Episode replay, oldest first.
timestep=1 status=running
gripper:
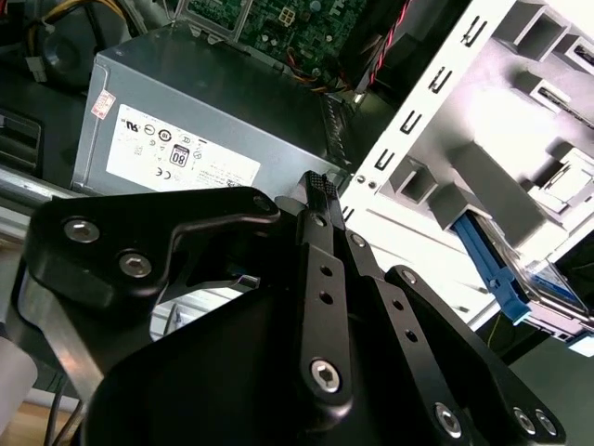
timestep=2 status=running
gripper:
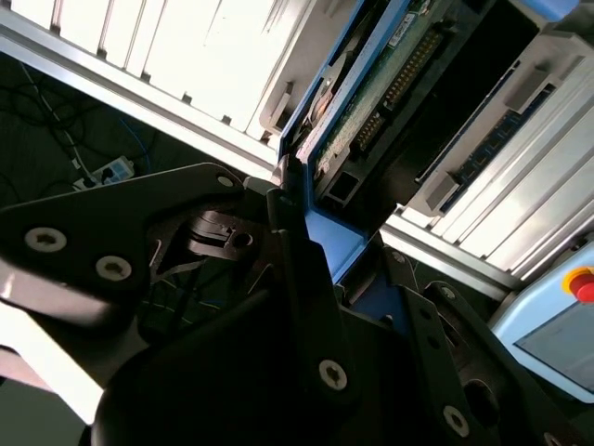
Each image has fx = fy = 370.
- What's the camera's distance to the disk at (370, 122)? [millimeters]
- 125 mm
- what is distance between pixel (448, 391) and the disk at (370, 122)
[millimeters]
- 85 mm
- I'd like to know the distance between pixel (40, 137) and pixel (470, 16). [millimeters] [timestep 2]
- 1474 mm
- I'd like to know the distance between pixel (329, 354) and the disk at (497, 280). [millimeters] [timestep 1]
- 276 mm
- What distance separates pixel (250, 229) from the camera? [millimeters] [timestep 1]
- 106 mm
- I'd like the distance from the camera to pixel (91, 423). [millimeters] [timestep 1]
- 49 mm
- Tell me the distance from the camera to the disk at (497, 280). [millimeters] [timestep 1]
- 294 mm
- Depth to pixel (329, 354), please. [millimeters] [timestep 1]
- 68 mm
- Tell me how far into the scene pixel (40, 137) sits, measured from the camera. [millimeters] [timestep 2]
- 1235 mm
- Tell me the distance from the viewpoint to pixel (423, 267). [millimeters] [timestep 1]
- 457 mm
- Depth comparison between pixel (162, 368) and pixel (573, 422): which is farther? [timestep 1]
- Pixel (573, 422)
